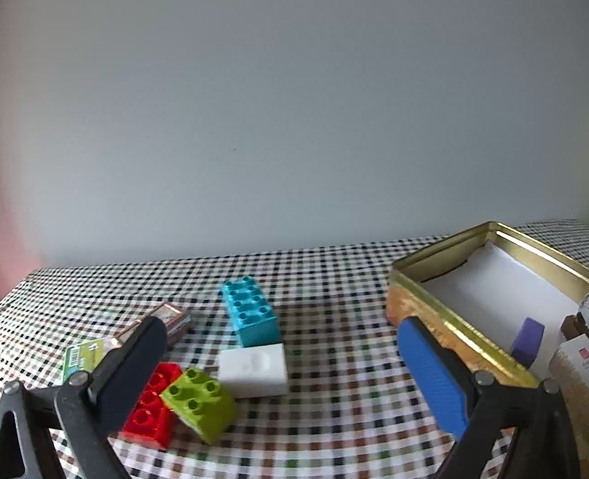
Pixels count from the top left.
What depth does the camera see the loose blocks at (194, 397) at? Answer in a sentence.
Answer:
Its depth is about 13.5cm.
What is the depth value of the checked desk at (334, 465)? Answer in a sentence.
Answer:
It's 12.6cm away.
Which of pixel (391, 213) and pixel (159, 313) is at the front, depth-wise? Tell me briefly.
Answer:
Pixel (159, 313).
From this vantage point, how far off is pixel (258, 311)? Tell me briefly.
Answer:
Depth: 20.3cm.
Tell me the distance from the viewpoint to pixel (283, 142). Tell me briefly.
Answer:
34.1cm, roughly.
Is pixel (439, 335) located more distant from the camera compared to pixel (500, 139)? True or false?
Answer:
false
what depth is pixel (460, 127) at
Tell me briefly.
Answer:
About 33.2cm from the camera.
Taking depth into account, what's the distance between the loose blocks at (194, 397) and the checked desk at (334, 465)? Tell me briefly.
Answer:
Best guess: 9.4cm.
